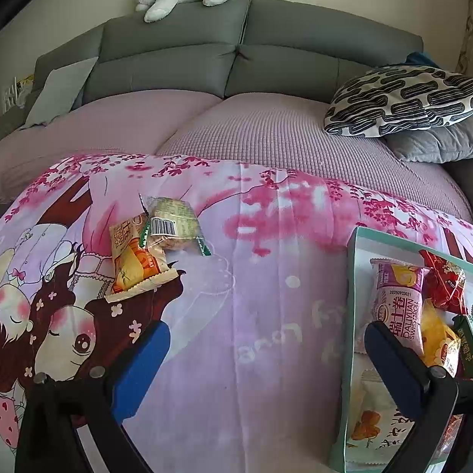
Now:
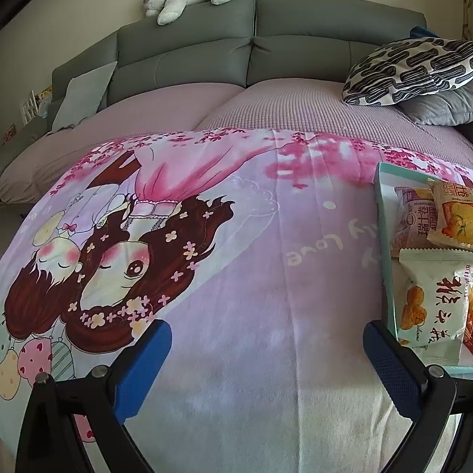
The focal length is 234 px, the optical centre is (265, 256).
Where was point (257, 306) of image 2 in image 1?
[205, 407]
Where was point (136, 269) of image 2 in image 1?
[84, 344]
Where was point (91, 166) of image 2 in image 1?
[46, 191]
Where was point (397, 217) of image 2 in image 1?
[370, 297]
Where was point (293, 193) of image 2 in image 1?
[252, 262]
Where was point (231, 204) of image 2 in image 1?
[182, 274]
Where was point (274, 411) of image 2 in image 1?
out of view
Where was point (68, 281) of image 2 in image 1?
[21, 339]
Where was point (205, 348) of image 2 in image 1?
[157, 442]
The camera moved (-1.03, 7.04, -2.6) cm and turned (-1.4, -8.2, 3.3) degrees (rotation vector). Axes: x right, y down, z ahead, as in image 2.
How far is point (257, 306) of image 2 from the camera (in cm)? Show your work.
In image 1: (205, 407)
Lens distortion: too large to triangulate
Depth by eye ~ 17.4 cm
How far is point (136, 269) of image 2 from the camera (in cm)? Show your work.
In image 1: (84, 344)
Lens distortion: too large to triangulate
Depth by eye ~ 19.9 cm
